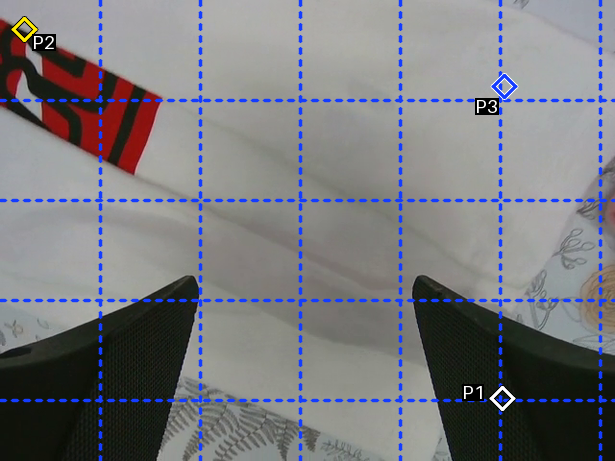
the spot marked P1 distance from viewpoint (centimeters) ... 8.0
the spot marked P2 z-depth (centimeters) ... 20.3
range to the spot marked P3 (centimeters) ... 18.4
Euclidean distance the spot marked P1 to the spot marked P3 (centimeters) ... 16.0
